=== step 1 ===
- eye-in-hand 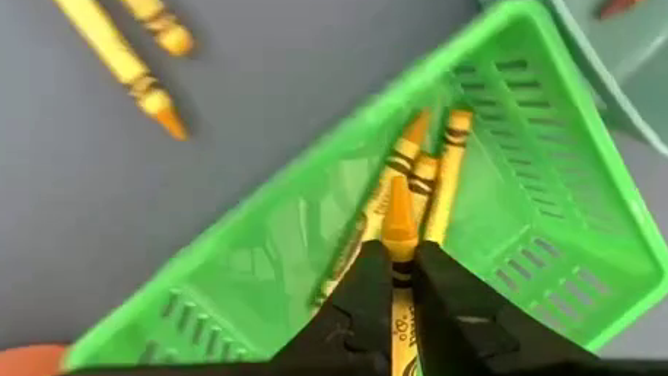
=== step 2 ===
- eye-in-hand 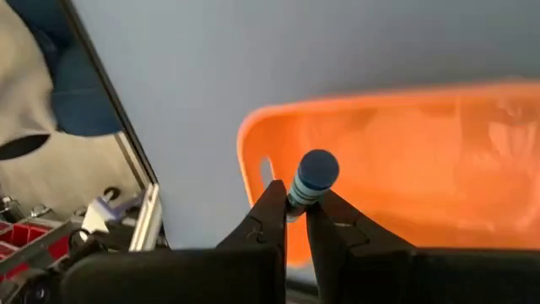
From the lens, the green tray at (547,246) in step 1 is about 18.8 centimetres away.
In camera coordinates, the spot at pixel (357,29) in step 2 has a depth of 15.0 centimetres.
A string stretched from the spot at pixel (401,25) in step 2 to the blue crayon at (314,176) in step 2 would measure 11.5 centimetres.
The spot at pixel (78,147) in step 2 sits 159.3 centimetres from the camera.
